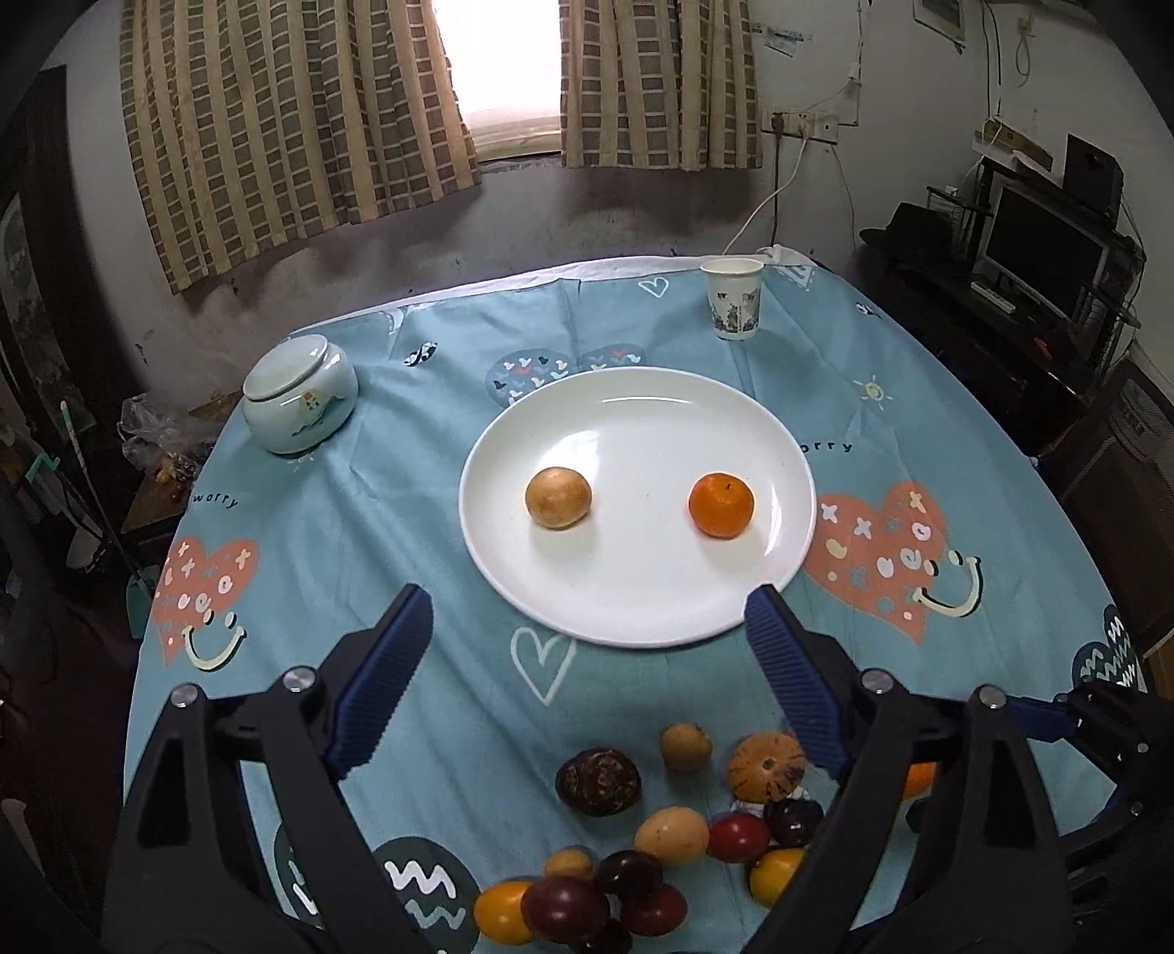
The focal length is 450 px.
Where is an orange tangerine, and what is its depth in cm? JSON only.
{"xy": [721, 505], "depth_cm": 28.5}
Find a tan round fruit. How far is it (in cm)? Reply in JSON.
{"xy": [558, 497], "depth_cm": 30.3}
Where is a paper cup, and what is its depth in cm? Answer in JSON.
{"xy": [732, 298], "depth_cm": 44.6}
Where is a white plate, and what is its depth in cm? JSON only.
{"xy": [639, 617], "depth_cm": 26.6}
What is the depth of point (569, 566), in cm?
29.6
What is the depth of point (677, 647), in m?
0.25
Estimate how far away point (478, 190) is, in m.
0.89
